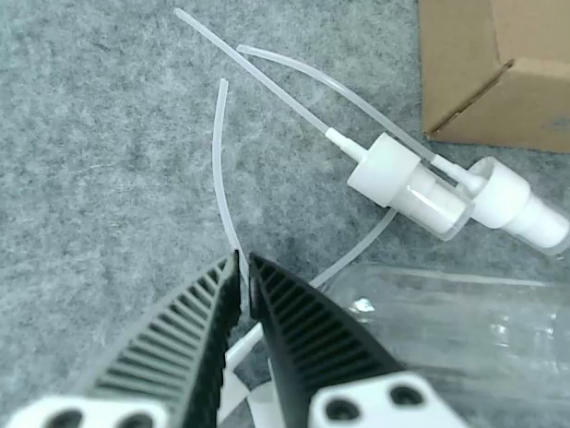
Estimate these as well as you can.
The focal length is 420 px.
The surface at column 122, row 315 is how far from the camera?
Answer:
Approximately 16.1 cm.
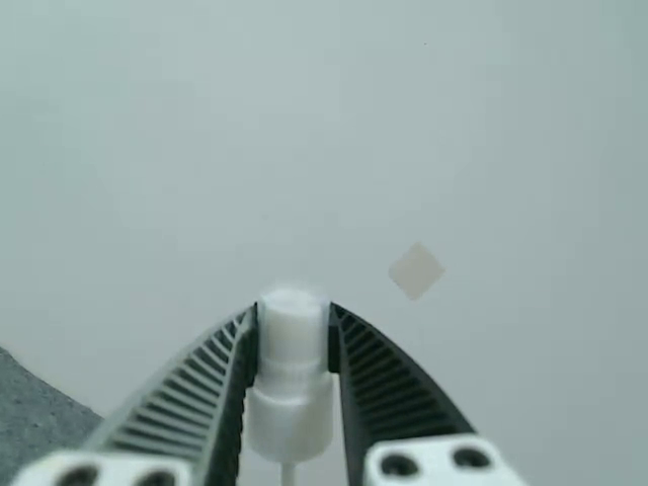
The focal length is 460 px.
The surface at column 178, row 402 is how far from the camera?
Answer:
Approximately 8.9 cm.
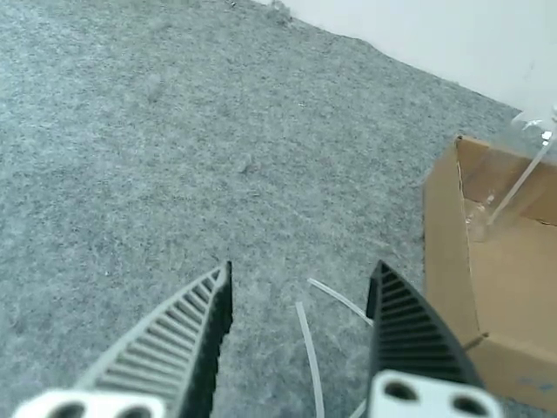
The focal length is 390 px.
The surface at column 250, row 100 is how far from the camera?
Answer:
Approximately 33.2 cm.
